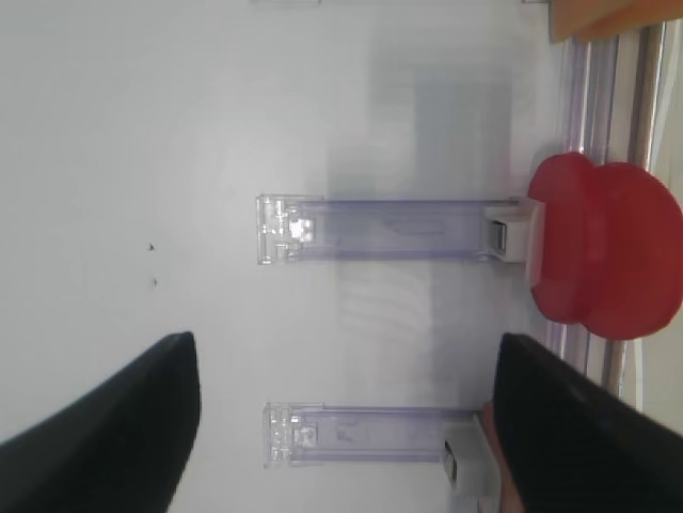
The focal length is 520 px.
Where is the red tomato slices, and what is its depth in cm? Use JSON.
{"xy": [603, 246], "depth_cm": 21.2}
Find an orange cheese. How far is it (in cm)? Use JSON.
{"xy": [609, 20], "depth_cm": 23.7}
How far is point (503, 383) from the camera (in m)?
0.113
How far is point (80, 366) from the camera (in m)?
0.314
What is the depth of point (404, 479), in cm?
32.6
